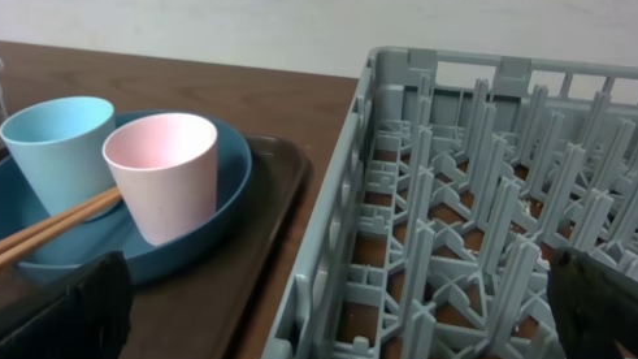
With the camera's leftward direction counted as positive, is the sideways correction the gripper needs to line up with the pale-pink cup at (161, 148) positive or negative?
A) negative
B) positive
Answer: B) positive
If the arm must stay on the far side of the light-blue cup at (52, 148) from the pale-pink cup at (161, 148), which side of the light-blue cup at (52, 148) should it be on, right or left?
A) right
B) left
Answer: B) left
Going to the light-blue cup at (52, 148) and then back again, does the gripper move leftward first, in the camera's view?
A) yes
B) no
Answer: A) yes
